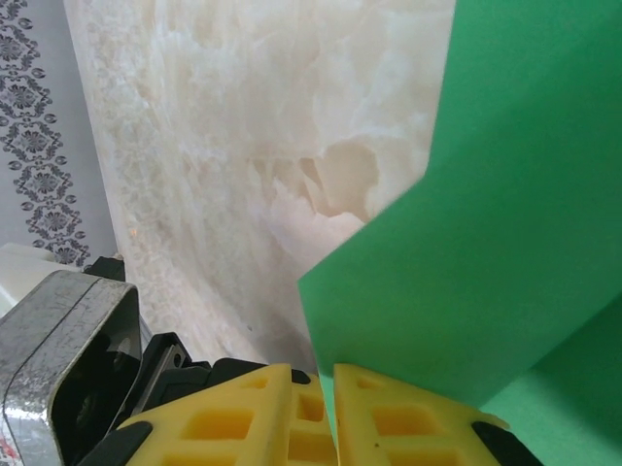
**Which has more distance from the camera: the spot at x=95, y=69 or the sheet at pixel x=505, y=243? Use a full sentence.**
Comparing the sheet at pixel x=505, y=243 with the spot at x=95, y=69, the object at greater depth is the spot at x=95, y=69.

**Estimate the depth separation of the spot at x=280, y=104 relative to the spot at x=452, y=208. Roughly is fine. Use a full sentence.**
The camera's distance to the spot at x=280, y=104 is greater than its distance to the spot at x=452, y=208 by 7 cm.

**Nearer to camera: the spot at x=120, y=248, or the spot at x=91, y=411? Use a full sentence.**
In this photo, of the spot at x=120, y=248 and the spot at x=91, y=411, the one closer to the camera is the spot at x=91, y=411.

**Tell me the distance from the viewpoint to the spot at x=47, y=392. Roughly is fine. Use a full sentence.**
The distance from the camera to the spot at x=47, y=392 comes out to 8 cm.

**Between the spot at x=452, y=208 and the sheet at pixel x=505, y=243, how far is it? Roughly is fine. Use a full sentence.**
A straight line from the sheet at pixel x=505, y=243 to the spot at x=452, y=208 would be 1 cm long.

